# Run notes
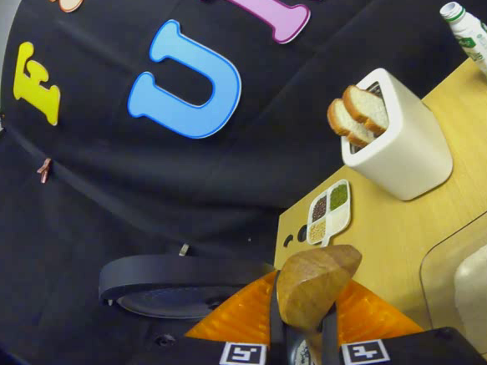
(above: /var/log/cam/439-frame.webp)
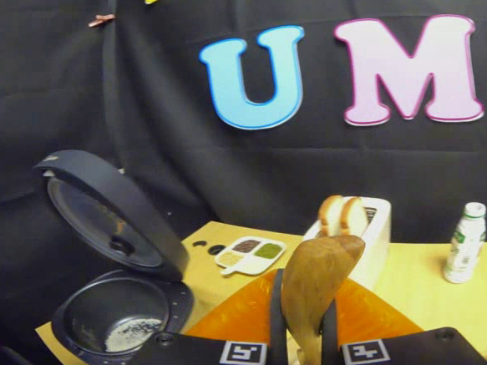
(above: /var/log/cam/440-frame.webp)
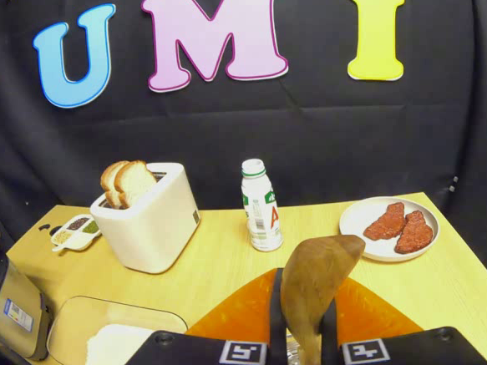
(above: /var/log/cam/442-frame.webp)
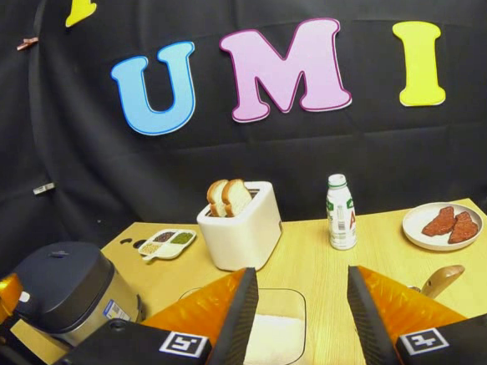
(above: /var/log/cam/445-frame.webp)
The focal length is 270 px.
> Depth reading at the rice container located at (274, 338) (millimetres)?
The depth is 370 mm.
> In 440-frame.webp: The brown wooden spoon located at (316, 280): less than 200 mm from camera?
Yes
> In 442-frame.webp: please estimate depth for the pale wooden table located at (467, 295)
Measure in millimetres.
The camera is 271 mm from the pale wooden table located at (467, 295).
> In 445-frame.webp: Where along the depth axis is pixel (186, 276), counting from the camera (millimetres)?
The camera is 606 mm from pixel (186, 276).
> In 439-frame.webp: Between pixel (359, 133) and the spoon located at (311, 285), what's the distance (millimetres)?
About 343 mm apart.
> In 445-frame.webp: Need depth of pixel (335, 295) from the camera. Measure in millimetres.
Roughly 448 mm from the viewpoint.
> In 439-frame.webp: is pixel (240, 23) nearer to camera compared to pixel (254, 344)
No
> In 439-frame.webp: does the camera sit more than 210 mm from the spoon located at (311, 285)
No
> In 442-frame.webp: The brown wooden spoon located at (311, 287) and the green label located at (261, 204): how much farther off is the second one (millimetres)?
About 361 mm further away.
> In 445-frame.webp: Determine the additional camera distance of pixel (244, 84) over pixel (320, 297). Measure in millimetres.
282 mm, approximately.
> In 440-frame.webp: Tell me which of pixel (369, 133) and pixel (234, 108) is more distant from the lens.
It would be pixel (234, 108).
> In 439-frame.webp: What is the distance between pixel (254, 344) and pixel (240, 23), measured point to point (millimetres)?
Somewhere around 646 mm.
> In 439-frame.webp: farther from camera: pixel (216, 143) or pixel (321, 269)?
Pixel (216, 143) is deeper.
